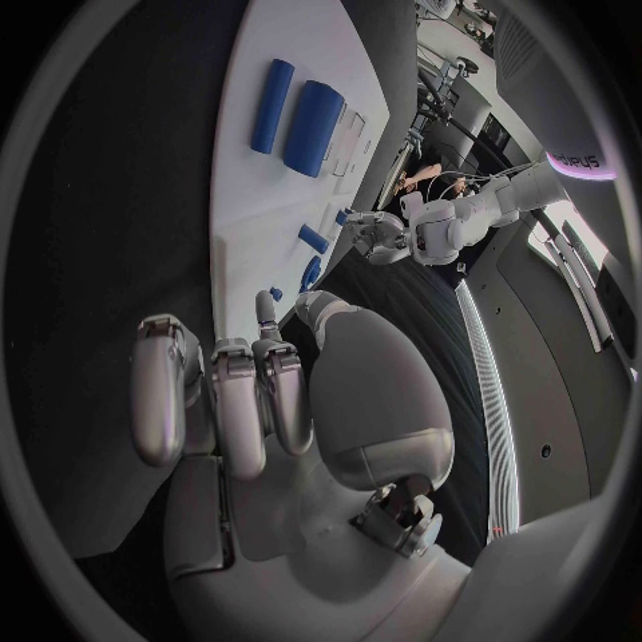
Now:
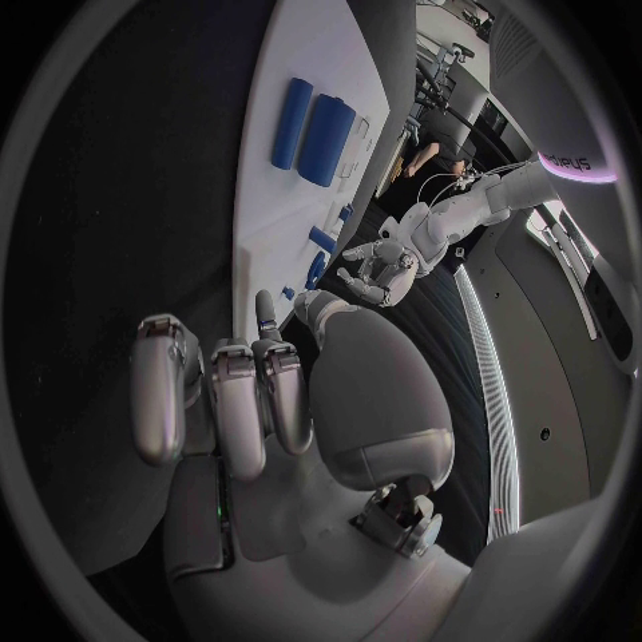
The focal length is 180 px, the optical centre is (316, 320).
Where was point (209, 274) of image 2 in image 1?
[184, 264]
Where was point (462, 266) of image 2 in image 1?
[463, 281]
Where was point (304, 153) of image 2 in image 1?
[289, 141]
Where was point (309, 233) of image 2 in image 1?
[299, 231]
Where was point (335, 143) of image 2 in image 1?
[321, 130]
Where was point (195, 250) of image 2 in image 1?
[168, 236]
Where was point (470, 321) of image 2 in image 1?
[470, 336]
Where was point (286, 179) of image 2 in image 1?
[271, 170]
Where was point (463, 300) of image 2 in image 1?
[464, 316]
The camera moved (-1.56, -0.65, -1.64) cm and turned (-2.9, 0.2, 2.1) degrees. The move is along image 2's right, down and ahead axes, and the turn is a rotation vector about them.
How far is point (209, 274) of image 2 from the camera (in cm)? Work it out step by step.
Match in image 1: (184, 264)
Lens distortion: too large to triangulate
Depth ≈ 12.3 cm
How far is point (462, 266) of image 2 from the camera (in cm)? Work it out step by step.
Match in image 1: (463, 281)
Lens distortion: too large to triangulate
Depth ≈ 240.5 cm
